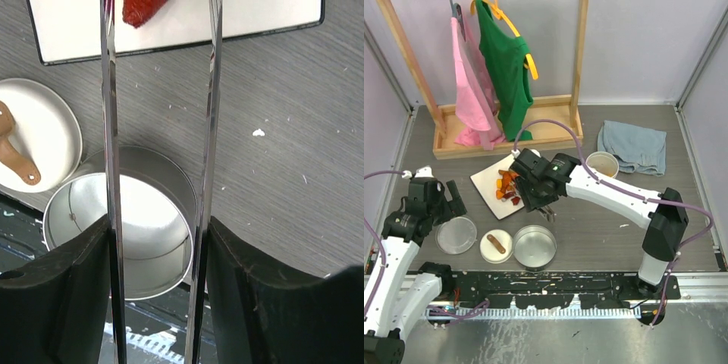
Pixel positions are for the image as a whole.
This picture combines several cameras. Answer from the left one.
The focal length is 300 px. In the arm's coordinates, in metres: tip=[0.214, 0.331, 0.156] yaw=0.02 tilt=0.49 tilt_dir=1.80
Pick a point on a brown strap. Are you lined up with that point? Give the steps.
Brown strap: at (6, 149)
Where the gripper would land: (179, 145)
Gap right in the image ≈ -0.147 m
Gap up in the image ≈ 0.005 m
Image right, in the arm's axes = (cos(yaw), sin(yaw)) = (cos(0.02), sin(0.02)) = (1.000, 0.020)
Image up, in the arm's axes = (-sin(yaw), cos(yaw)) = (-0.020, 1.000)
Move = gap right × image right + gap up × image up = -0.147 × (1.000, 0.020) + 0.005 × (-0.020, 1.000) = (-0.147, 0.002) m
New position = tip + move = (0.214, 0.331) + (-0.147, 0.002) = (0.067, 0.333) m
Length of the move = √((-0.147)² + 0.002²) = 0.147 m
Lined up (within 0.02 m)? 0.147 ≥ 0.02, so no
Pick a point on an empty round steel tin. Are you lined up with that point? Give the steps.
Empty round steel tin: at (149, 205)
Where the gripper would land: (179, 145)
Gap right in the image ≈ -0.031 m
Gap up in the image ≈ -0.065 m
Image right, in the arm's axes = (cos(yaw), sin(yaw)) = (cos(0.02), sin(0.02)) = (1.000, 0.020)
Image up, in the arm's axes = (-sin(yaw), cos(yaw)) = (-0.020, 1.000)
Move = gap right × image right + gap up × image up = -0.031 × (1.000, 0.020) + (-0.065) × (-0.020, 1.000) = (-0.030, -0.066) m
New position = tip + move = (0.214, 0.331) + (-0.030, -0.066) = (0.184, 0.265) m
Length of the move = √((-0.030)² + (-0.066)²) = 0.072 m
Lined up (within 0.02 m)? 0.072 ≥ 0.02, so no
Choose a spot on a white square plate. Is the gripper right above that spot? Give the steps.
White square plate: at (76, 30)
Where the gripper would land: (179, 145)
Gap right in the image ≈ -0.079 m
Gap up in the image ≈ 0.097 m
Image right, in the arm's axes = (cos(yaw), sin(yaw)) = (cos(0.02), sin(0.02)) = (1.000, 0.020)
Image up, in the arm's axes = (-sin(yaw), cos(yaw)) = (-0.020, 1.000)
Move = gap right × image right + gap up × image up = -0.079 × (1.000, 0.020) + 0.097 × (-0.020, 1.000) = (-0.081, 0.095) m
New position = tip + move = (0.214, 0.331) + (-0.081, 0.095) = (0.133, 0.426) m
Length of the move = √((-0.081)² + 0.095²) = 0.125 m
Lined up (within 0.02 m)? 0.125 ≥ 0.02, so no
